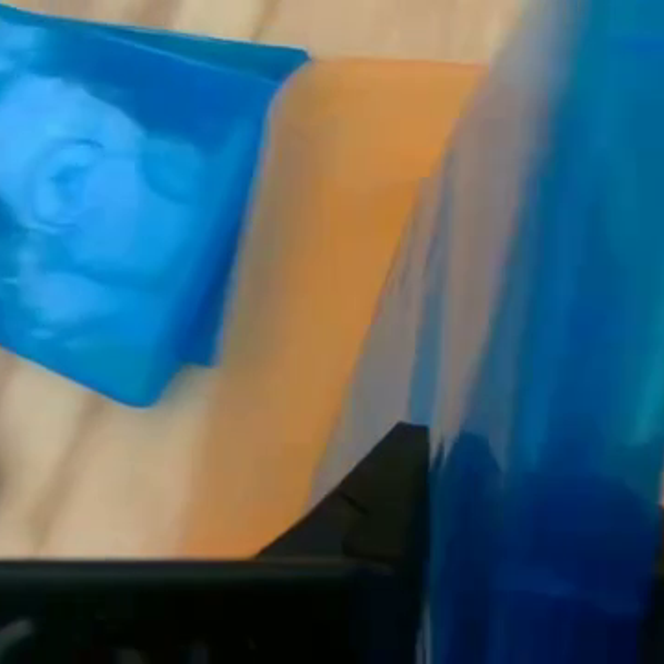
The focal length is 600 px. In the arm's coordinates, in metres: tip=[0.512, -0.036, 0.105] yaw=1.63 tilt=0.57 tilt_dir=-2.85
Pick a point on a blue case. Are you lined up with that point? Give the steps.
Blue case: at (50, 213)
Going straight down, the gripper lands at: (478, 446)
Offset right in the image: about -0.161 m
Offset up in the image: about 0.088 m
Image right, in the arm's axes = (cos(yaw), sin(yaw)) = (cos(1.63), sin(1.63)) = (-0.059, 0.998)
Image up, in the arm's axes = (-sin(yaw), cos(yaw)) = (-0.998, -0.059)
Move = offset right * image right + offset up * image up = -0.161 * (-0.059, 0.998) + 0.088 * (-0.998, -0.059) = (-0.078, -0.166) m
Goal = tip + move = (0.512, -0.036) + (-0.078, -0.166) = (0.434, -0.202) m
Length of the move = sqrt((-0.078)^2 + (-0.166)^2) = 0.183 m
Lined up (within 0.02 m)? 0.183 >= 0.02, so no
